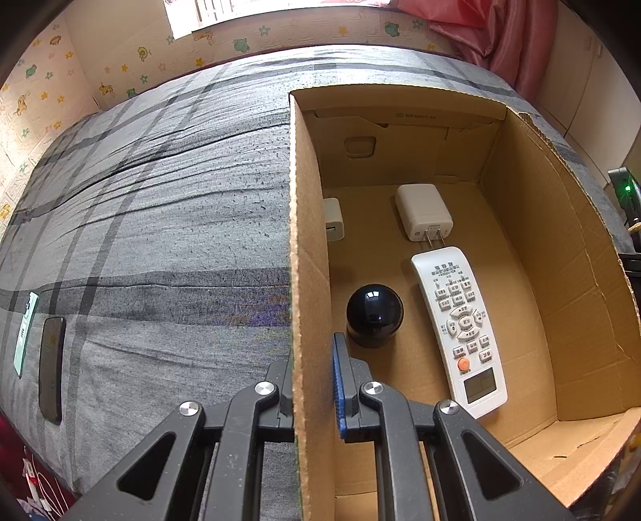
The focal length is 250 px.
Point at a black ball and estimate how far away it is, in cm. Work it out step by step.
Location: (375, 308)
Edge pixels: (346, 316), (403, 316)
Size in the image = 403 − 346 = 57 px
Real size ≈ 3.7 cm
Depth = focal length × real size / size in the image = 250 × 3.7 / 57 = 16.2 cm
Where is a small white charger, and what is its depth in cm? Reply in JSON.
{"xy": [426, 217], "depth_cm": 19.2}
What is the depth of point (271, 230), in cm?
23.1
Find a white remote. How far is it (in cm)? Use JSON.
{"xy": [452, 297], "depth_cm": 16.0}
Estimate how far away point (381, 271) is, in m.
0.201
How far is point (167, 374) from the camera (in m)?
0.171
